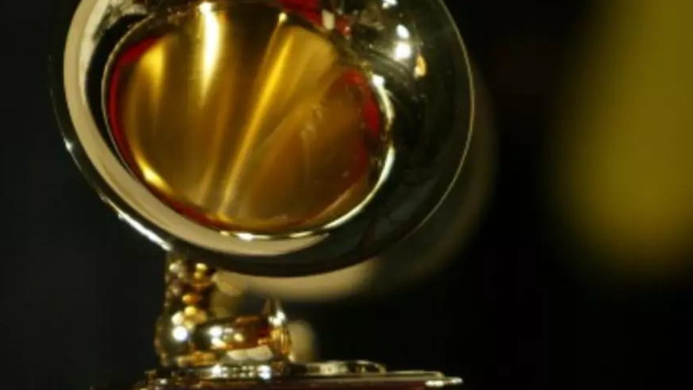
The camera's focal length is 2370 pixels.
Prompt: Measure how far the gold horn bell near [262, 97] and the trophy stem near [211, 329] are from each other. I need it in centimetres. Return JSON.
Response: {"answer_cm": 8.3}

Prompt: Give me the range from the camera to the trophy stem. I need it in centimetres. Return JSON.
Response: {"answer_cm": 83.6}

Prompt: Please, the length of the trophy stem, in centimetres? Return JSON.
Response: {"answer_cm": 4.9}

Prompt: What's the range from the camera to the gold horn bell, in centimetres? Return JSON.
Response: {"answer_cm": 82.3}

